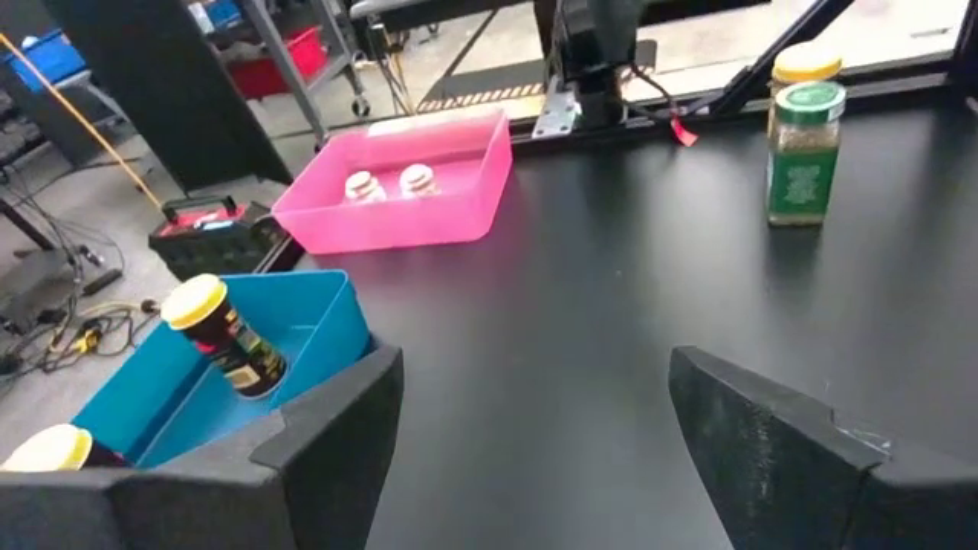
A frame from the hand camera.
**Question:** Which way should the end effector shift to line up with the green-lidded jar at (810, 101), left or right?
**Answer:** right

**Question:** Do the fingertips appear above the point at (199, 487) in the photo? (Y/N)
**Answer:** Y

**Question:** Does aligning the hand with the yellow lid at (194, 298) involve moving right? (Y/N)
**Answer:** N

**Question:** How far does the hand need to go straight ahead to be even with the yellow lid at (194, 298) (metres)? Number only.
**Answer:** 0.26

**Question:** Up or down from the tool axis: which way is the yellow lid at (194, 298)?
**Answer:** down

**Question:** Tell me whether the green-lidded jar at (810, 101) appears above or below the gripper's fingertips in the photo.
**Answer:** above

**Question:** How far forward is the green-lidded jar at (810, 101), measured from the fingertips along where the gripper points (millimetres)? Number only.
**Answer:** 287

